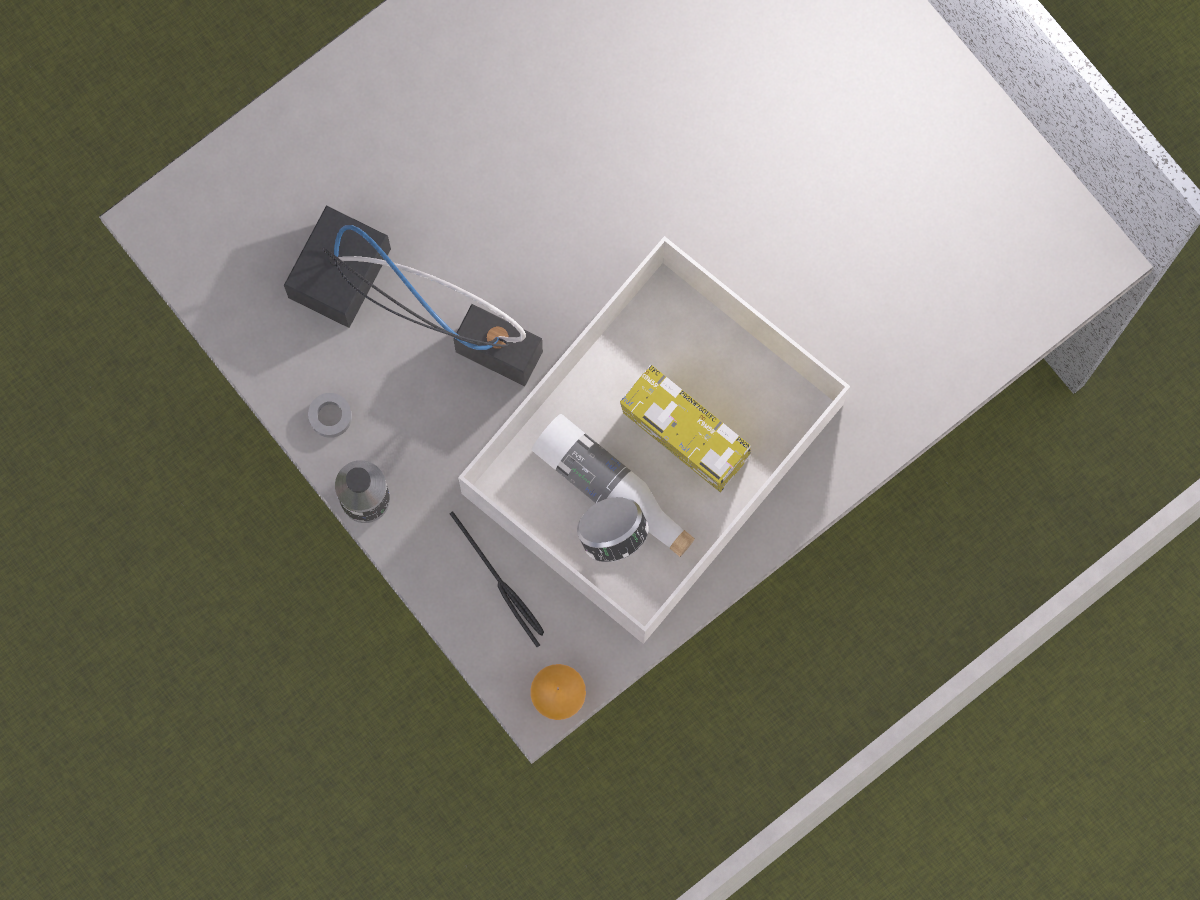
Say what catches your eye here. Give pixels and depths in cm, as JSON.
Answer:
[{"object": "box", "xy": [685, 428], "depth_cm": 427.5}]

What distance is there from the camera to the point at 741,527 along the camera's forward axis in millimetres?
4363

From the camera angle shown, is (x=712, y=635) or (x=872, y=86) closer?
(x=872, y=86)

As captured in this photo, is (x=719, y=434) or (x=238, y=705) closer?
(x=719, y=434)

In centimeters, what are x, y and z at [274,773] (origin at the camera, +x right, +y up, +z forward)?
(-48.2, -47.9, 508.6)

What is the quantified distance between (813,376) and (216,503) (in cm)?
118.2

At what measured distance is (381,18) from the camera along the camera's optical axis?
4482mm

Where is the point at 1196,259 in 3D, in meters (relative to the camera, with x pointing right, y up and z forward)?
(0.908, 0.290, 5.235)

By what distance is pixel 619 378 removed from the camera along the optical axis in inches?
172.98

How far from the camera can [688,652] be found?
16.803ft

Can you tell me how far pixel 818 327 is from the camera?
4.410 metres

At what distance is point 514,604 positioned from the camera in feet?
14.250

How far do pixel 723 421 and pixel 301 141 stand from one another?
25.89 inches

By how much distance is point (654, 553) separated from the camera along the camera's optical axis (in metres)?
4.353

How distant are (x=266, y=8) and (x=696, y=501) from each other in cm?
135.5

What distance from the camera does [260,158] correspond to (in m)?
4.447

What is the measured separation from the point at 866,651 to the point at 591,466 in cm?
95.0
